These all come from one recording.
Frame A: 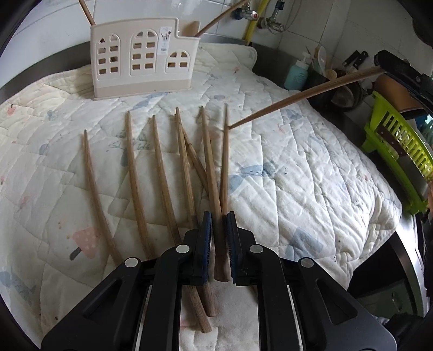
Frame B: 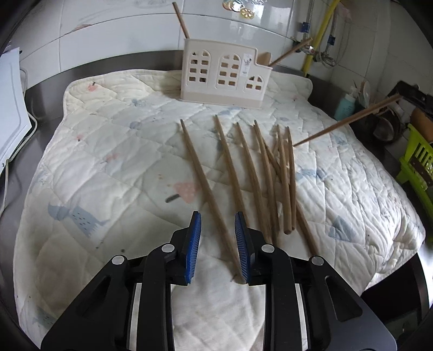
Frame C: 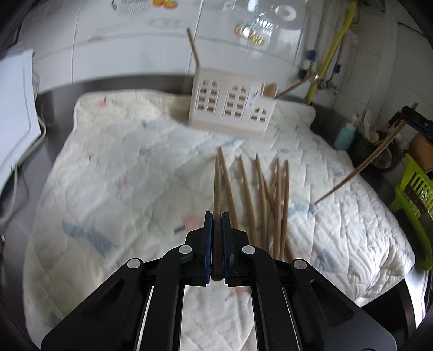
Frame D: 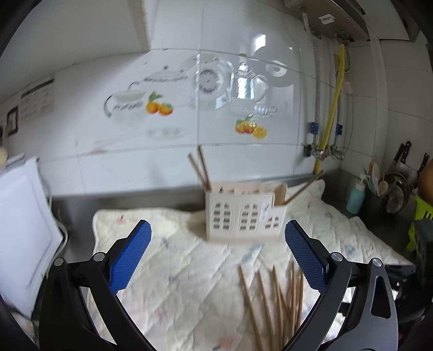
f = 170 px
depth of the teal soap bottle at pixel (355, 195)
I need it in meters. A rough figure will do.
0.48 m
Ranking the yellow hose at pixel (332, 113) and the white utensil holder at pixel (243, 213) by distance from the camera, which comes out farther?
The yellow hose
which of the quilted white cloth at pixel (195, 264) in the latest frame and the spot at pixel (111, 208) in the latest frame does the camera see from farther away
The spot at pixel (111, 208) in the latest frame
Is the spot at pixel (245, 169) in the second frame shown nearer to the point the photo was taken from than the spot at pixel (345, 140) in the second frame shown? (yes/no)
Yes
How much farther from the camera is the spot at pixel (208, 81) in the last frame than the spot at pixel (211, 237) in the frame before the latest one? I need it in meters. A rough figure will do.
0.27 m
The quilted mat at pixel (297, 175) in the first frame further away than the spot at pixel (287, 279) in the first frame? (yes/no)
Yes
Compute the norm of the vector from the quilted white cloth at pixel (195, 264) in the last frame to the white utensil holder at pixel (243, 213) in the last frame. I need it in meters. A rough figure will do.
0.16 m
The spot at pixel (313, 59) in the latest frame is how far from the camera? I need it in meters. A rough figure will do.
0.42 m
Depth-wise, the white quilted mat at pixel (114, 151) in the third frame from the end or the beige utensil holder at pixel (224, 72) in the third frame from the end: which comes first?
The white quilted mat
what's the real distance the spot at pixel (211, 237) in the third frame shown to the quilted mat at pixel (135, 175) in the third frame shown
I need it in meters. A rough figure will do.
0.18 m
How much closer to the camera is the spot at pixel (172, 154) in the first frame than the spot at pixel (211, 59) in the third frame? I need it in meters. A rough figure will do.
0.20 m
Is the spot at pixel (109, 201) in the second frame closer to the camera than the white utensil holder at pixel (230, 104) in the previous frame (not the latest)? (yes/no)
Yes
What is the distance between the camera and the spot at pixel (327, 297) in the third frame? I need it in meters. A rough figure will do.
0.04 m
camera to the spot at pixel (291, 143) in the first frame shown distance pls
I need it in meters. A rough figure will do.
0.24 m
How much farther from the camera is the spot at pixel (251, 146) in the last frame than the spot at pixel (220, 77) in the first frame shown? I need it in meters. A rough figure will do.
0.08 m
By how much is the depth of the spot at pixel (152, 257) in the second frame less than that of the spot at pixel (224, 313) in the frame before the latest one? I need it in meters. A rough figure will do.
0.04 m
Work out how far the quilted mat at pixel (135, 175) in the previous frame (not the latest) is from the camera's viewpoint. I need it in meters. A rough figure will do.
0.22 m
